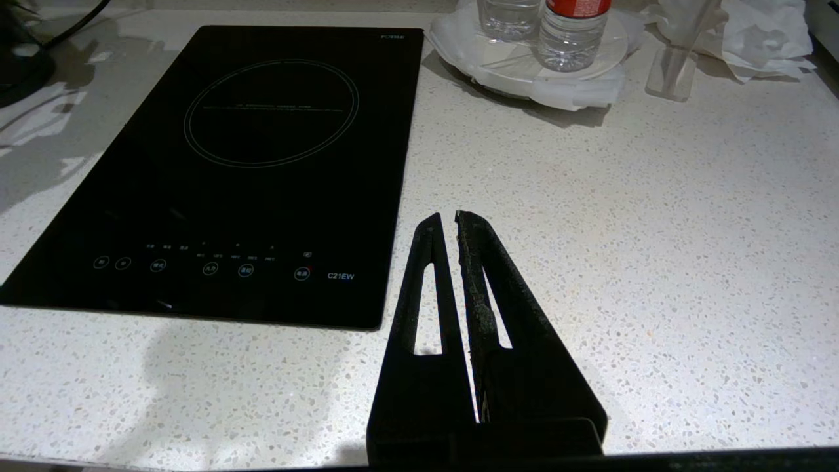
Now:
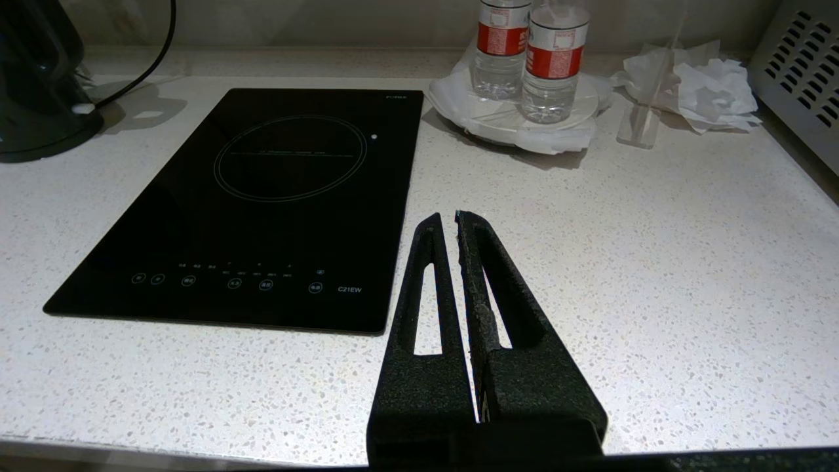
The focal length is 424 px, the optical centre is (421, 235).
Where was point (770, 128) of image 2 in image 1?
[824, 76]
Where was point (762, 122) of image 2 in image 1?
[816, 68]
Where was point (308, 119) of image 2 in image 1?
[291, 64]
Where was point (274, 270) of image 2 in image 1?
[255, 252]
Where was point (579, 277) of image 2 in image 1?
[601, 260]
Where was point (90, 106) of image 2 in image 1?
[34, 47]
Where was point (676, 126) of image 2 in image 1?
[715, 74]
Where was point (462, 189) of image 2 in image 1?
[468, 151]
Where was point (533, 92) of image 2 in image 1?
[553, 34]
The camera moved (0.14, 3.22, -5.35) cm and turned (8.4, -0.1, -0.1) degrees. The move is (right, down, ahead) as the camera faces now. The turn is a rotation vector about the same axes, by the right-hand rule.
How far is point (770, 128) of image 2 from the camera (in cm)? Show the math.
Match in image 1: (824, 76)
Lens distortion: small
Corrected for the turn = (824, 76) rotated by (-8.4, 0.1, 0.1) degrees = (809, 144)
Parallax in x = 809 − 770 = 39 px
Pixels from centre = 809 − 421 = 388 px
Depth = (focal length × move right − pixels from centre × move ahead) / parallax = (424 × 0.14 − 388 × (-5.35)) / 39 = (59.36 − (-2075.8)) / 39 = 2135.16 / 39 = 54.7 cm
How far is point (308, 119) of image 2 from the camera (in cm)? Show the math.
Match in image 1: (291, 64)
Lens distortion: small
Corrected for the turn = (291, 64) rotated by (-8.4, 0.1, 0.1) degrees = (298, 133)
Parallax in y = 133 − 119 = 14 px
Pixels from centre = 133 − 235 = -102 px
Depth = (focal length × move down − pixels from centre × move ahead) / parallax = (424 × 3.22 − (-102) × (-5.35)) / 14 = (1365.28 − 545.7) / 14 = 819.58 / 14 = 58.5 cm
